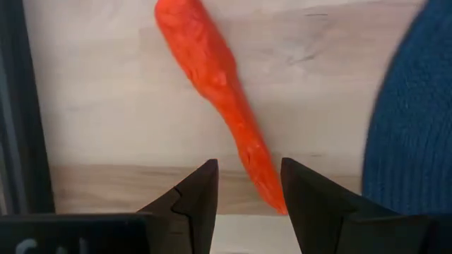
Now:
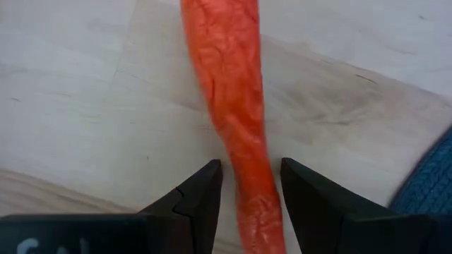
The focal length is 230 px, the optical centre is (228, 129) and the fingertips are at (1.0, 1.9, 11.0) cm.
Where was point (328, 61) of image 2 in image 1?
[280, 15]
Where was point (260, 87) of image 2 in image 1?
[227, 59]
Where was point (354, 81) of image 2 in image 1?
[306, 21]
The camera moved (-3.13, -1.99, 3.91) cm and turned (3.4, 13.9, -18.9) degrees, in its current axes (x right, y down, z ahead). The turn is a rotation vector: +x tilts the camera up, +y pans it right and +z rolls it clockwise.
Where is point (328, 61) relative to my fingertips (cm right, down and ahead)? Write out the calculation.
Same point in image 1: (280, 15)
Lens distortion: small
With the camera's turn undone = (280, 15) rotated by (-3.4, -13.9, 18.9) degrees = (253, 48)
Shift in x = 253 - 328 = -75 px
Pixels from centre = 253 - 228 = 25 px
Depth = (focal length * move right - pixels from centre * move ahead) / shift = (230 * (-3.13) - 25 * 3.91) / (-75) = (-719.9 - 97.75) / (-75) = -817.65 / (-75) = 10.9 cm
Right of the camera = (x - centre x) * depth / focal length = (328 - 228) * 10.9 / 230 = 4.7 cm
Down from the camera = (y - centre y) * depth / focal length = (61 - 129) * 10.9 / 230 = -3.2 cm
Offset = (right, down, depth) - fingertips = (4.7, -3.2, 10.9) - (1.0, 1.9, 11.0) = (3.7, -5.1, -0.1) cm
Would closing now pinch that exact spot? no
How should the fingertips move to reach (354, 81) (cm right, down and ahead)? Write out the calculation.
Same point in image 1: (306, 21)
Lens distortion: small
With the camera's turn undone = (306, 21) rotated by (-3.4, -13.9, 18.9) degrees = (273, 63)
Shift in x = 273 - 354 = -81 px
Pixels from centre = 273 - 228 = 45 px
Depth = (focal length * move right - pixels from centre * move ahead) / shift = (230 * (-3.13) - 45 * 3.91) / (-81) = (-719.9 - 175.95) / (-81) = -895.85 / (-81) = 11.1 cm
Right of the camera = (x - centre x) * depth / focal length = (354 - 228) * 11.1 / 230 = 6.1 cm
Down from the camera = (y - centre y) * depth / focal length = (81 - 129) * 11.1 / 230 = -2.3 cm
Offset = (right, down, depth) - fingertips = (6.1, -2.3, 11.1) - (1.0, 1.9, 11.0) = (5.1, -4.2, 0.1) cm
Would closing now pinch that exact spot? no
